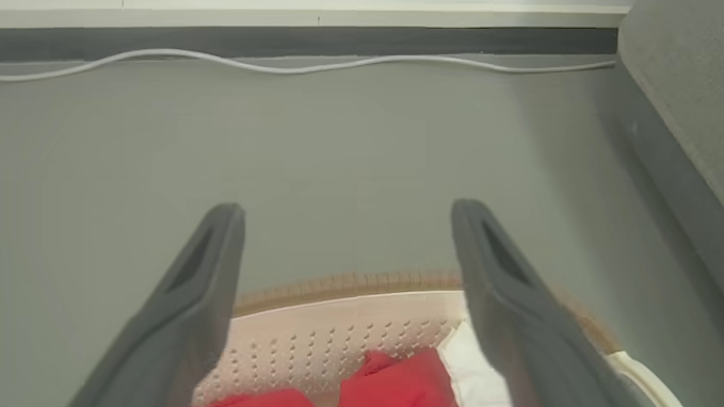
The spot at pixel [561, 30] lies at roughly 69 cm from the camera.
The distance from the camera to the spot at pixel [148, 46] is 59 cm.
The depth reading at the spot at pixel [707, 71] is 44 cm.
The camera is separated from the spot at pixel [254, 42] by 62 cm.
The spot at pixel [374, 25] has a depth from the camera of 63 cm.
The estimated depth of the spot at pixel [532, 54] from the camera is 71 cm.
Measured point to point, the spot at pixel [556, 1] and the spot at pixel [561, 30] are 4 cm apart.
